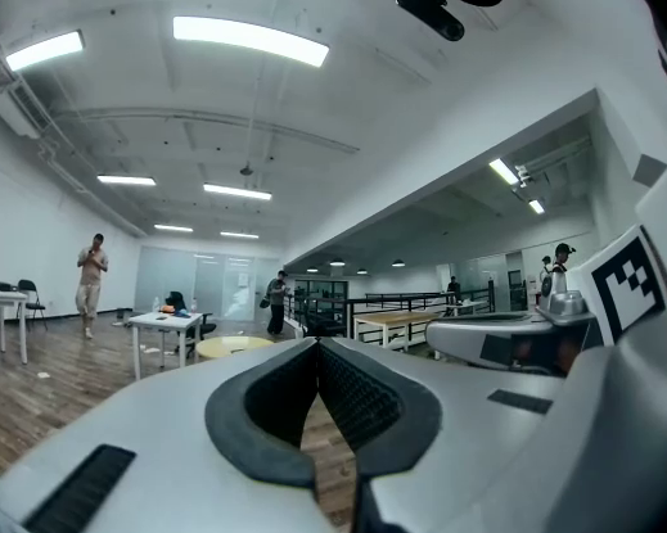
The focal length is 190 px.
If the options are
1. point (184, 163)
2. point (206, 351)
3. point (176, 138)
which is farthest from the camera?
point (184, 163)

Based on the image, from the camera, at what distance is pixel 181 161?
120.40 inches

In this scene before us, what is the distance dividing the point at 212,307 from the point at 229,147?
4992 mm

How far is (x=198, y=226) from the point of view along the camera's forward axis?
5.550 m

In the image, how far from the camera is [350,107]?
2159 millimetres

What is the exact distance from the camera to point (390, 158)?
2230mm

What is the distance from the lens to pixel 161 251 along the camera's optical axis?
16.424ft

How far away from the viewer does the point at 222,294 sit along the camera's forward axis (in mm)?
5844

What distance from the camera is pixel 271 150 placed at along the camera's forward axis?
3155mm

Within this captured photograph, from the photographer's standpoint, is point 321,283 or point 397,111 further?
point 321,283

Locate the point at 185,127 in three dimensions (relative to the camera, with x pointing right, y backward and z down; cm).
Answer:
(-243.0, -219.0, -225.8)

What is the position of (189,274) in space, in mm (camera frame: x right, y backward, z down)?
(-4687, -5422, 355)

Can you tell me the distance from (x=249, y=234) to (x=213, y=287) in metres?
2.141

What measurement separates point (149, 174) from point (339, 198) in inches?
186.52

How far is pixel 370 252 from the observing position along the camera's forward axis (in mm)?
6910

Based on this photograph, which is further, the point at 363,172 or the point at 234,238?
the point at 234,238

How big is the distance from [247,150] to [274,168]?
4.712ft

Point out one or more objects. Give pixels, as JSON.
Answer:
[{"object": "standing person", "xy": [94, 283]}]
